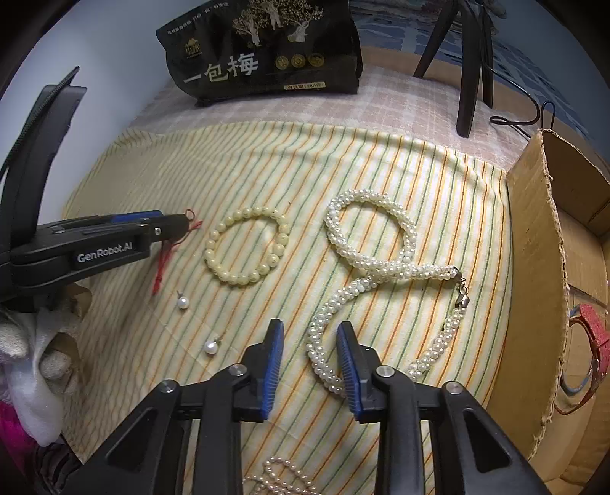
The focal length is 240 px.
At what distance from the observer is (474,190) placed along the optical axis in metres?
0.134

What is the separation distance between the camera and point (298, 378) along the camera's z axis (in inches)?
4.64

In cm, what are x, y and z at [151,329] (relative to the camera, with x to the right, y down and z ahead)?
(-11.8, 4.9, 14.4)

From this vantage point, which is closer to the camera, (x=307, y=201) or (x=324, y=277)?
(x=324, y=277)

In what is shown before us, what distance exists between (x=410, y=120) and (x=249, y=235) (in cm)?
17.7

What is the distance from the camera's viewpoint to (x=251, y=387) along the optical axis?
70 mm

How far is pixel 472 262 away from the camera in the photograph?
0.121 meters

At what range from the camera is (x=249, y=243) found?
15.3cm

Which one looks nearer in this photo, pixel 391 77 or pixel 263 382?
pixel 263 382

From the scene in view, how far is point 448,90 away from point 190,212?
32.3 centimetres

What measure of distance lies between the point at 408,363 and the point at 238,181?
175mm

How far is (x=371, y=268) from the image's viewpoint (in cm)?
13.0

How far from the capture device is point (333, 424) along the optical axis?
10.5 centimetres

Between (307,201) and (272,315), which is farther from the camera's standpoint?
(307,201)

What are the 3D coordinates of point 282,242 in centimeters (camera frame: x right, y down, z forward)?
(-1.5, -1.4, 14.6)

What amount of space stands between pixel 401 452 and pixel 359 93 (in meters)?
0.284

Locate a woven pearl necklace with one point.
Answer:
(381, 263)

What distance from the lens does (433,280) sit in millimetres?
124
